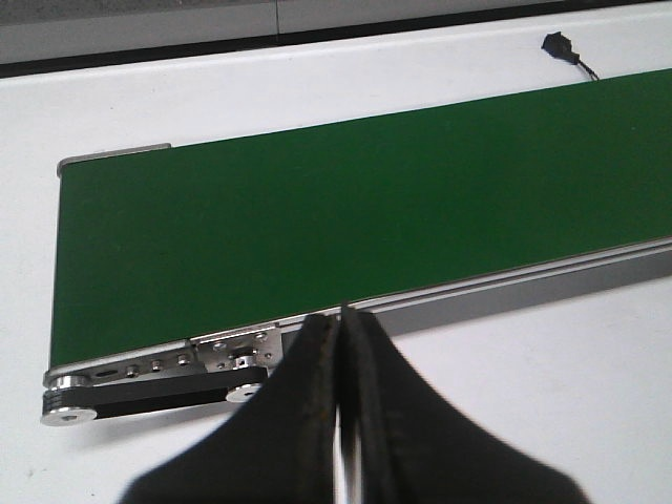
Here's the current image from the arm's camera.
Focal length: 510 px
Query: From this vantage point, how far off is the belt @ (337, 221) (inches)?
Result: 13.6 in
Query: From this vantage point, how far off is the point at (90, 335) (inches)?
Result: 11.7 in
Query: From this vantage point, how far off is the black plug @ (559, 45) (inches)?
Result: 21.3 in
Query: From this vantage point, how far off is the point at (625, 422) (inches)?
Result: 13.7 in
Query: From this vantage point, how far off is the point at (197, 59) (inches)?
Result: 20.9 in
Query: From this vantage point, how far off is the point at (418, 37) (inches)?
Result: 22.1 in
